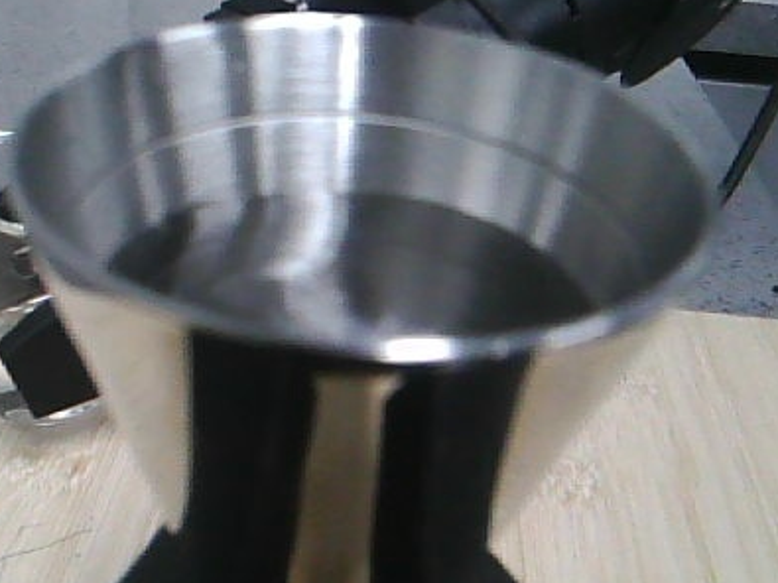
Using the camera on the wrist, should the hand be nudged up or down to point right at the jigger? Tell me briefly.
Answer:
Up from the camera's view.
